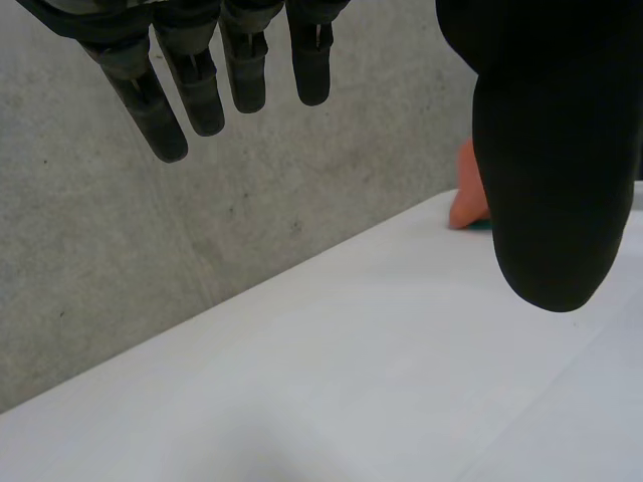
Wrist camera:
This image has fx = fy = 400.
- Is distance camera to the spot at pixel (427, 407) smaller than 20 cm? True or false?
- False.
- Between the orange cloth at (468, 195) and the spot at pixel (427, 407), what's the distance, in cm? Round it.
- 46 cm.
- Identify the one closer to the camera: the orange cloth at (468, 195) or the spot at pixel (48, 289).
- The spot at pixel (48, 289).
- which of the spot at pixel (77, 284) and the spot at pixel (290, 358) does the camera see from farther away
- The spot at pixel (77, 284).
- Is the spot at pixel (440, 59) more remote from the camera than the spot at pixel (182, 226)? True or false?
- True.
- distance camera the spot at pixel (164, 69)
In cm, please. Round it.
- 64 cm.
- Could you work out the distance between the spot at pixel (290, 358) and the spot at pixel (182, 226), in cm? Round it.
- 34 cm.
